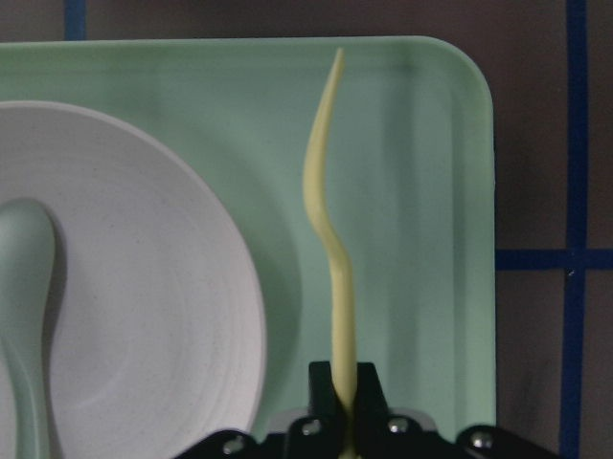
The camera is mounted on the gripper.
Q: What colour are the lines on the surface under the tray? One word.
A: Blue
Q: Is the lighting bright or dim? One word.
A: Dim
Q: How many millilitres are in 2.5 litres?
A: There are 2,500 millilitres in 2.5 litres.
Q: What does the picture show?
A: A black gripper holds a long, wavy, pale yellow object above a light green tray, with a white bowl or plate and a green spoon-like utensil on the left.
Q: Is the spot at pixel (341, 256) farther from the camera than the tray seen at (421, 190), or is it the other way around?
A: The tray seen at (421, 190) sits farther back.
